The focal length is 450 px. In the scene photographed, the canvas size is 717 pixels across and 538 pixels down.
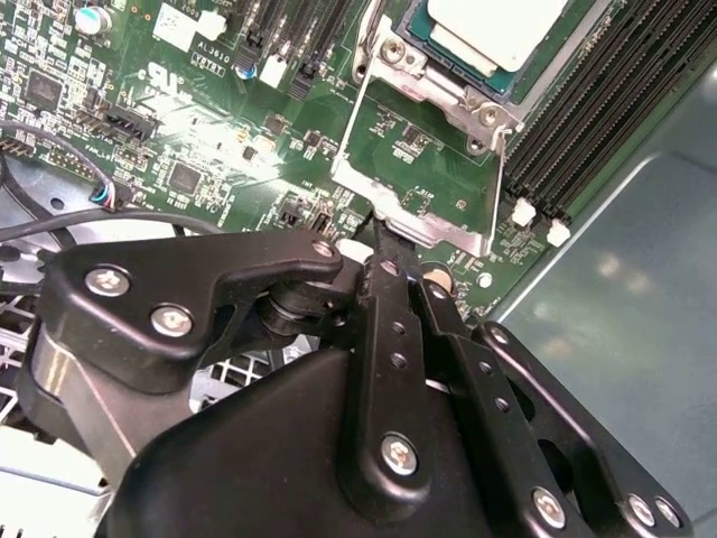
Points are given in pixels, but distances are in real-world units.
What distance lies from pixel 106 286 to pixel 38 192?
0.558ft

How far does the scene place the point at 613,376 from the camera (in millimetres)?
233

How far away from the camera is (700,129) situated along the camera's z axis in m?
0.170

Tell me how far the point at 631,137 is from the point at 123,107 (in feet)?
0.683

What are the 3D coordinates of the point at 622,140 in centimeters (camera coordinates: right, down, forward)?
(11.3, -5.4, 18.7)

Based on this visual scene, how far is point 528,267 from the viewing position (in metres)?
0.220

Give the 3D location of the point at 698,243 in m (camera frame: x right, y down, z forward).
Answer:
(0.119, -0.008, 0.152)

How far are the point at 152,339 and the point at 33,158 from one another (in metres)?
0.165

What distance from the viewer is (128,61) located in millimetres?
164

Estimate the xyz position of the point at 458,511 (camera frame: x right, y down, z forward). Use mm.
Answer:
(15, 37, 66)

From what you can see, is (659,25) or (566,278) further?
(566,278)

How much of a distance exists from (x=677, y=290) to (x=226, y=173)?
0.178 metres

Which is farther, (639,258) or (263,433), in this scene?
(639,258)

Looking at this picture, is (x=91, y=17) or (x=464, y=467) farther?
(x=91, y=17)

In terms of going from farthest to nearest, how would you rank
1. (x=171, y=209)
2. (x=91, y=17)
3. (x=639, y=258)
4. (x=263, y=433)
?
1. (x=171, y=209)
2. (x=639, y=258)
3. (x=91, y=17)
4. (x=263, y=433)

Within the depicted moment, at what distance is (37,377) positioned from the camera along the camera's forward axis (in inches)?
2.82

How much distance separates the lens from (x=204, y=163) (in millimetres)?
185

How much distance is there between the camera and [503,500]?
6.6cm

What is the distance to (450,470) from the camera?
0.073m

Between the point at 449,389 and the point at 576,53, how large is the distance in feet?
0.481

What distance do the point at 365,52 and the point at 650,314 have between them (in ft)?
0.492

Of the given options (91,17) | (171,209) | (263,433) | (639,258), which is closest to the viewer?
(263,433)

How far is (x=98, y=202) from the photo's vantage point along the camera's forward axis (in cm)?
17.1
